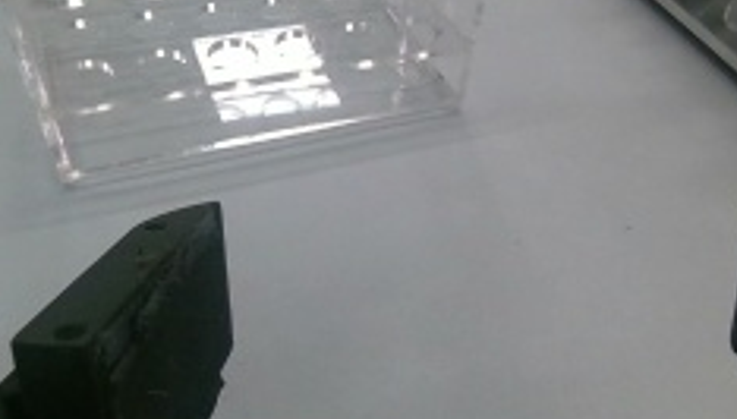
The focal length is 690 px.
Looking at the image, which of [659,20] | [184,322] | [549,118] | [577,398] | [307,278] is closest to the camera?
[184,322]

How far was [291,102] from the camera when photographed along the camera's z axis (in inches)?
10.16

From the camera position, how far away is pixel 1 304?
0.679ft

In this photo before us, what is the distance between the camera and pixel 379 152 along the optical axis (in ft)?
0.865

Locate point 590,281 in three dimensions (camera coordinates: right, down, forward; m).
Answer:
(0.076, 0.025, 0.227)

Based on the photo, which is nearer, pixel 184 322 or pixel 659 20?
pixel 184 322

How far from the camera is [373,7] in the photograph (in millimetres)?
237

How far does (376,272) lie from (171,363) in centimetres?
14.8

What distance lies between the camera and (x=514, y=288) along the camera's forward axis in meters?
0.224

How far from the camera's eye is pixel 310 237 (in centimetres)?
23.3

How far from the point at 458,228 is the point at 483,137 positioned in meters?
0.052

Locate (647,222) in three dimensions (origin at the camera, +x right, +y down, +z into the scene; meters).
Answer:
(0.104, 0.005, 0.248)

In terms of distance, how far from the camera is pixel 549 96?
297mm

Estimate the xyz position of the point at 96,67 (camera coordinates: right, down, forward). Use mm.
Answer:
(-84, -44, 218)

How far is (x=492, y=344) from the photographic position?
0.682 feet

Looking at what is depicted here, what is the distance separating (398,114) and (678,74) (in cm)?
14.2

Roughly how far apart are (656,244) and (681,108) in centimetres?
8.8

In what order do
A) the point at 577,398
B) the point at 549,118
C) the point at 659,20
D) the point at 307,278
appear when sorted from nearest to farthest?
the point at 577,398
the point at 307,278
the point at 549,118
the point at 659,20

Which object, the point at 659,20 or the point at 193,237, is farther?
the point at 659,20

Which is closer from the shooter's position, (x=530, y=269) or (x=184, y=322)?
(x=184, y=322)

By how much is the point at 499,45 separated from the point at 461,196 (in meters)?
0.103

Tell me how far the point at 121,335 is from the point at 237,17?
0.563ft

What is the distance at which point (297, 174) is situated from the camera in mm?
253
